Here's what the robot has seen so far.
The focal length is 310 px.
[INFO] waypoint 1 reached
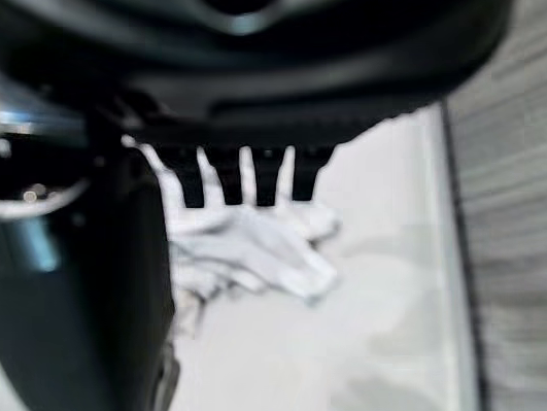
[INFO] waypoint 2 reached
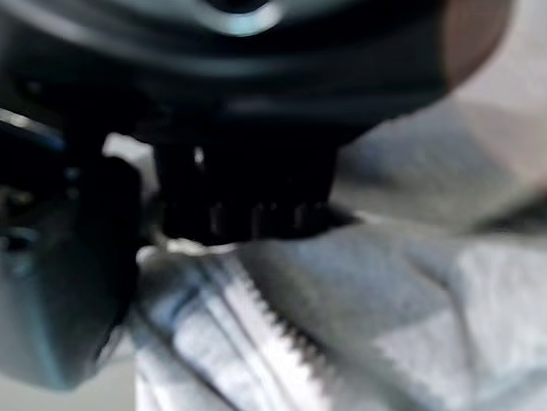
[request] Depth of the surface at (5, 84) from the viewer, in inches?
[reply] 2.1
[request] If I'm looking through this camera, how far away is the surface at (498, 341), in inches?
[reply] 3.2
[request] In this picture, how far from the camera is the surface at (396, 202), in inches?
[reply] 5.8
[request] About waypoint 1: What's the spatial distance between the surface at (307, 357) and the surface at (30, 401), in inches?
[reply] 12.3
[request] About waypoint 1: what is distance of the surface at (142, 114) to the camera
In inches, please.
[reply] 2.5
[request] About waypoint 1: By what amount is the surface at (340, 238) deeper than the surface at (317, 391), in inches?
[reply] 3.1
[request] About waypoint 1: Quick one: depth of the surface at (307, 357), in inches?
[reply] 13.3
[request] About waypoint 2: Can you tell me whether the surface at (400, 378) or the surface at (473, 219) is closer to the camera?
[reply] surface at (400, 378)
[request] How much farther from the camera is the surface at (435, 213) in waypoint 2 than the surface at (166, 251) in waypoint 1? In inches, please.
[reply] 2.2
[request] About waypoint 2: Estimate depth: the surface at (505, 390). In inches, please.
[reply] 3.1
